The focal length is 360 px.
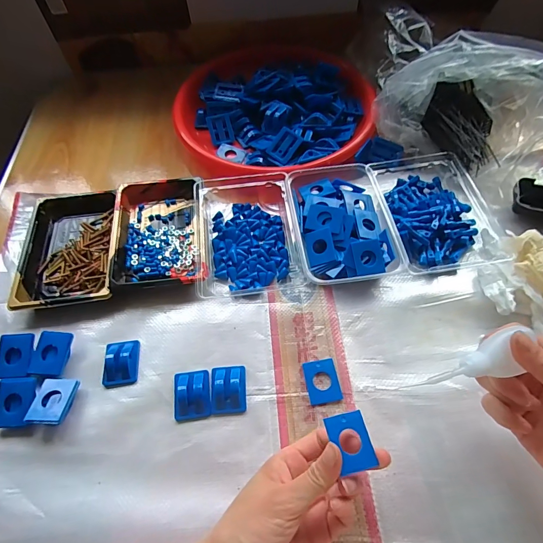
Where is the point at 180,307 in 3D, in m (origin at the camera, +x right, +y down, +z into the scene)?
(-0.102, 0.040, 0.404)

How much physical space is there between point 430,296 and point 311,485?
242 mm

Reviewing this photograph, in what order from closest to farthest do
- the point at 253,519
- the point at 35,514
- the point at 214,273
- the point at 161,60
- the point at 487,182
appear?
1. the point at 253,519
2. the point at 35,514
3. the point at 214,273
4. the point at 487,182
5. the point at 161,60

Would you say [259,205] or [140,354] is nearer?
[140,354]

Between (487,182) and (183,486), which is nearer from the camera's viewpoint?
(183,486)

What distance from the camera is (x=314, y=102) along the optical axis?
525mm

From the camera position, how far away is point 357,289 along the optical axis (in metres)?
0.416

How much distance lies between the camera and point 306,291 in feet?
1.352

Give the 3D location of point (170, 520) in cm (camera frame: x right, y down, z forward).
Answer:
(-8.4, 20.7, 29.9)

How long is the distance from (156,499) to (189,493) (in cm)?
2.8

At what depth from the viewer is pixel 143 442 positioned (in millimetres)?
334

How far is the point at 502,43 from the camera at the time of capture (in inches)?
18.47

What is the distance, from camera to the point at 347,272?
0.397m

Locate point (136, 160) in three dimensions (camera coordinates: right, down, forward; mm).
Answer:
(-204, -167, 540)

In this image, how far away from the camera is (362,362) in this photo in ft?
1.202

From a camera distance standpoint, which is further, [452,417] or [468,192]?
[468,192]

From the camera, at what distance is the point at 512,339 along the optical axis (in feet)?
0.867

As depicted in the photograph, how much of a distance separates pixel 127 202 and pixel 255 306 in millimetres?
232

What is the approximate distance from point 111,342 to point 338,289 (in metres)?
0.258

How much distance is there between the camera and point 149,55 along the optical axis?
657mm

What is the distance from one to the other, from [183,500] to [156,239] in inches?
11.17

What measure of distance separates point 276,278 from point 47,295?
26.7 cm

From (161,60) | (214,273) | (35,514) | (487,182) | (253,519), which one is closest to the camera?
(253,519)
